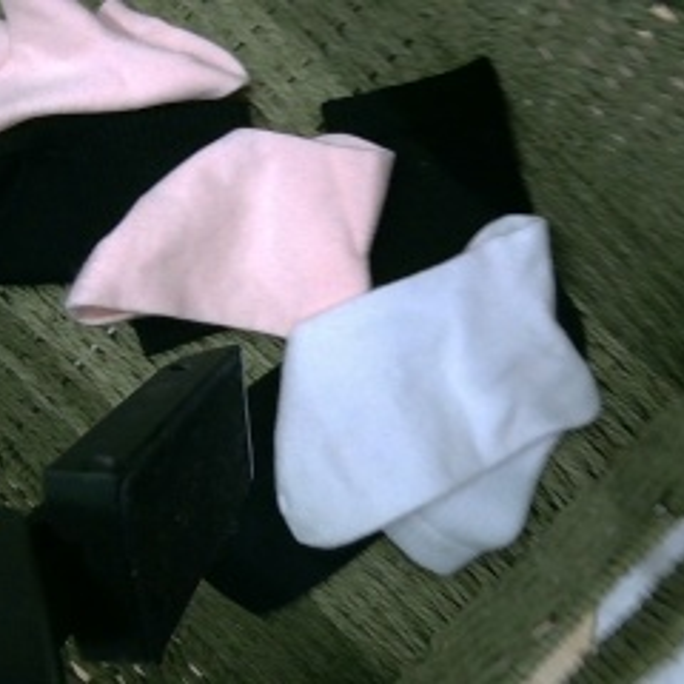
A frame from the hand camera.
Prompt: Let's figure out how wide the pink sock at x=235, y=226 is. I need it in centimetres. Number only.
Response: 9.0

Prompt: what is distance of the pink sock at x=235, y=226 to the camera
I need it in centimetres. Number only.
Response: 24.1

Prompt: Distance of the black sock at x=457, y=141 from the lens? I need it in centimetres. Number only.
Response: 25.3

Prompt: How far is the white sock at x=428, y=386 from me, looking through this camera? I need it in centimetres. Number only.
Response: 23.2

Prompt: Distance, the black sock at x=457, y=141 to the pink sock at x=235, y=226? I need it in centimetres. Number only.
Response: 9.5

